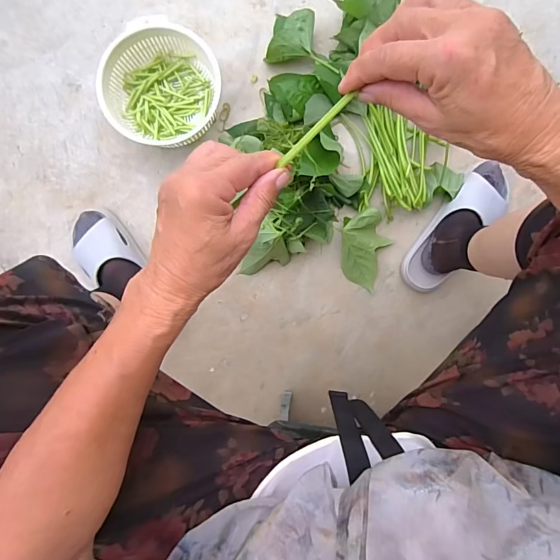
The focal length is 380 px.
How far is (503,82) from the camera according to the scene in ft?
0.650

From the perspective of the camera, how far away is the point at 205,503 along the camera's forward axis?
1.263ft

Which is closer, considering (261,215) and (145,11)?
(261,215)

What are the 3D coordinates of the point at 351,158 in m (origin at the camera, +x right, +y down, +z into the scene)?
(0.138, -0.238, 0.707)

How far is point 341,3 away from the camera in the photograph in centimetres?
62.3

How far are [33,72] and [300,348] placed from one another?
29.51 inches

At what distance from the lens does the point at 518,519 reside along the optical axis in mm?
237

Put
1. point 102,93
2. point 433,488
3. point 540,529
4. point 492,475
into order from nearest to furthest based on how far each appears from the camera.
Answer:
point 540,529
point 433,488
point 492,475
point 102,93

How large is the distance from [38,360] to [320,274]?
0.500 metres

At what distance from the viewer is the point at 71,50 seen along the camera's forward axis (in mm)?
712

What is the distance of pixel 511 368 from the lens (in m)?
0.365

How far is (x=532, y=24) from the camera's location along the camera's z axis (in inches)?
26.86

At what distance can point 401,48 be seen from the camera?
0.212m

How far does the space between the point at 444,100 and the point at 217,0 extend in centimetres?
69.8

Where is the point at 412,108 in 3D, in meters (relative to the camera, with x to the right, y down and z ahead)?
(0.087, -0.114, 0.238)

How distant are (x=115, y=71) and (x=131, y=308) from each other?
616 millimetres

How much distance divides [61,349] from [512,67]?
393 mm

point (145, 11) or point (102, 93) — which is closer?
point (102, 93)

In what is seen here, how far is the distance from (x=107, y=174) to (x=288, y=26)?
1.442ft

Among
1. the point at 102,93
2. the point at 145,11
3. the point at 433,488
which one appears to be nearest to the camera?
the point at 433,488

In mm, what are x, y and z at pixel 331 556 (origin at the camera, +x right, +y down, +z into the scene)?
(34, 178, 261)

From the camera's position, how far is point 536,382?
13.71 inches
